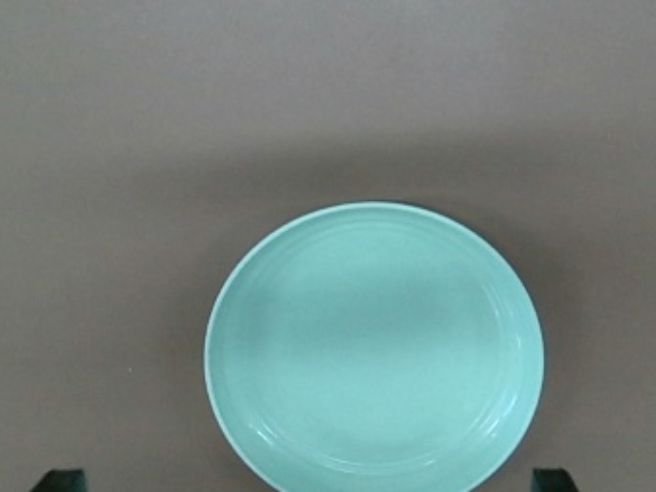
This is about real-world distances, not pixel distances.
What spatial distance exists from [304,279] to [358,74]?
0.409ft

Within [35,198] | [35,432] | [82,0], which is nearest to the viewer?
[82,0]

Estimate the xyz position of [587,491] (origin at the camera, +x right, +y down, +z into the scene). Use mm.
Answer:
(167, 157, 483)

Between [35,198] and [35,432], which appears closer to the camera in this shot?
[35,198]

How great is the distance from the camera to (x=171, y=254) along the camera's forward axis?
0.455m

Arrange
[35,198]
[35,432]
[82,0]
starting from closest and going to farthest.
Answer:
[82,0] → [35,198] → [35,432]

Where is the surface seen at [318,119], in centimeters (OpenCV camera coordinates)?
(-0.5, -7.3, 42.9)

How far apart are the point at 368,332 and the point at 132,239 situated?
152 millimetres

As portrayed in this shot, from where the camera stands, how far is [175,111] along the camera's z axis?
0.432 m

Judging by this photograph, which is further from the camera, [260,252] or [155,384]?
[155,384]

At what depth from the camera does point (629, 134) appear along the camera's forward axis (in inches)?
16.62

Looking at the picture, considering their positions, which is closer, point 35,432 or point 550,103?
point 550,103

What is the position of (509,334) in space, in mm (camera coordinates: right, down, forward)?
(108, 52, 443)

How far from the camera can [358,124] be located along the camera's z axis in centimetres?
42.9

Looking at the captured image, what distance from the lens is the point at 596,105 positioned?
41.9 cm

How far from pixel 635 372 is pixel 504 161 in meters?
0.158

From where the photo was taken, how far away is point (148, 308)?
0.465 m

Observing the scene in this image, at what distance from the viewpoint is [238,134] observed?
43.4cm

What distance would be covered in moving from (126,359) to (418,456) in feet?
0.627

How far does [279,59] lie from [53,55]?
0.425 feet

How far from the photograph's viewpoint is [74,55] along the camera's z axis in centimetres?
42.7

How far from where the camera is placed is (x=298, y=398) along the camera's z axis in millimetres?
470

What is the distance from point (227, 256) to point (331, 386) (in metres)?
0.102
